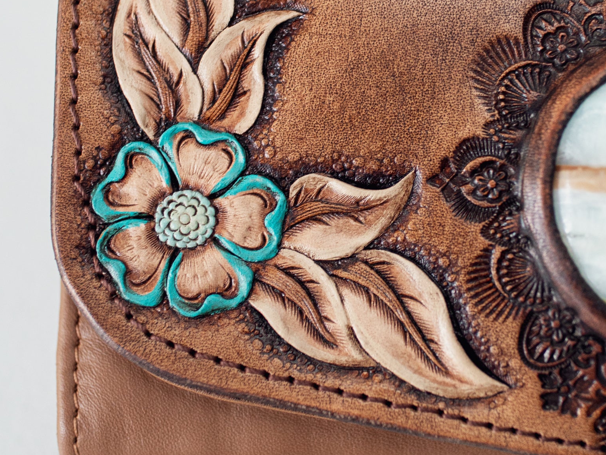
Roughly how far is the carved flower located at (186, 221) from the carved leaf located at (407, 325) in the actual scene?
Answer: Somewhere around 4.1 cm.
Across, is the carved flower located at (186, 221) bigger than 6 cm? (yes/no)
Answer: no
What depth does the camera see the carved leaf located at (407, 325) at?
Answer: Around 13.6 cm.
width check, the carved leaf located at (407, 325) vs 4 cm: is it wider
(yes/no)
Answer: no
